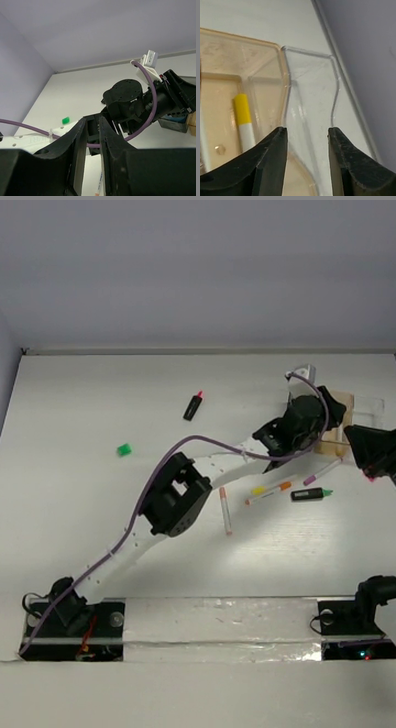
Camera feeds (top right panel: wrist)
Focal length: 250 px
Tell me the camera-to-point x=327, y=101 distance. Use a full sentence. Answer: The depth of point x=327, y=101 is 36.1 centimetres.
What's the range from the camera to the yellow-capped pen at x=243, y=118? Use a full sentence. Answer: Along the camera's viewing axis, the yellow-capped pen at x=243, y=118 is 24.3 centimetres out.
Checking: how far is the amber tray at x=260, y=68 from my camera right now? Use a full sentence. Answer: Looking through the camera, the amber tray at x=260, y=68 is about 24.9 centimetres away.
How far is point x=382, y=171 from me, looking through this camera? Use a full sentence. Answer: Measured from the camera, point x=382, y=171 is 7.8 centimetres away.
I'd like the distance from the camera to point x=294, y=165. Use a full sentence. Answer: The camera is separated from point x=294, y=165 by 21.5 centimetres.
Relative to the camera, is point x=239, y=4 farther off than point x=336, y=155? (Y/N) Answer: Y
